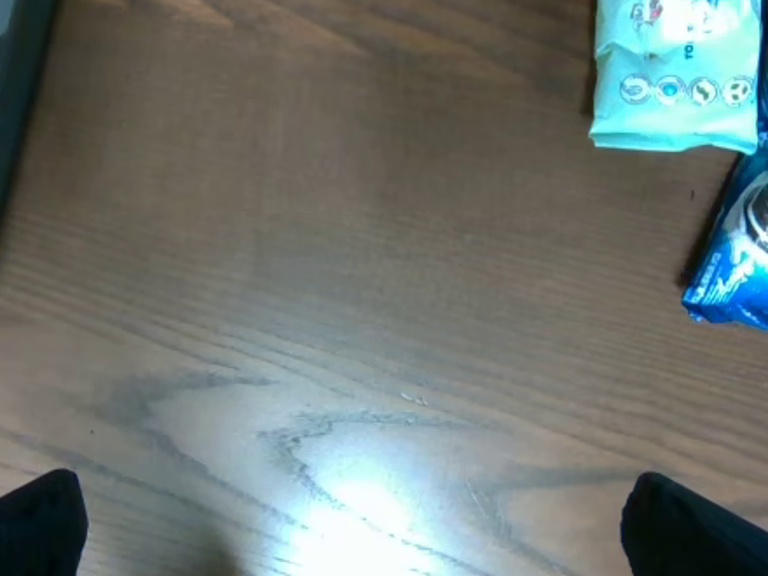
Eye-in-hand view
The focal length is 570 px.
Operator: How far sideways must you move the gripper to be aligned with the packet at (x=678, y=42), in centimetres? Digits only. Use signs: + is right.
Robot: 15.1
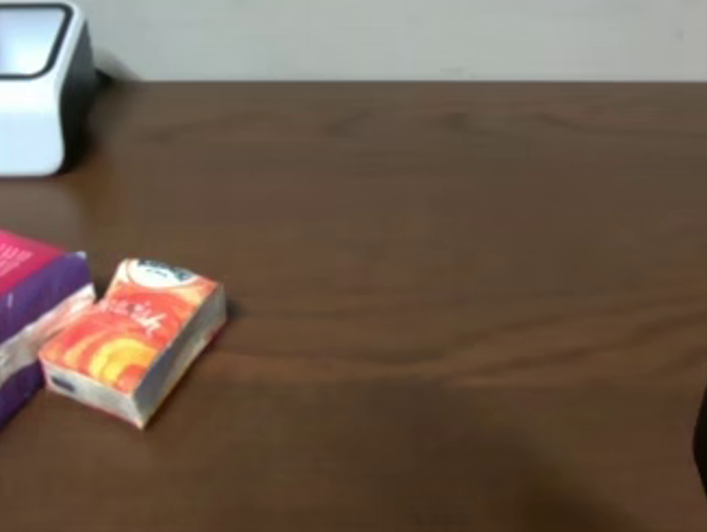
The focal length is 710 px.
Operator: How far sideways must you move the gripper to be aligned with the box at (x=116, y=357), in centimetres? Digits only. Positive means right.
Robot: -9.0
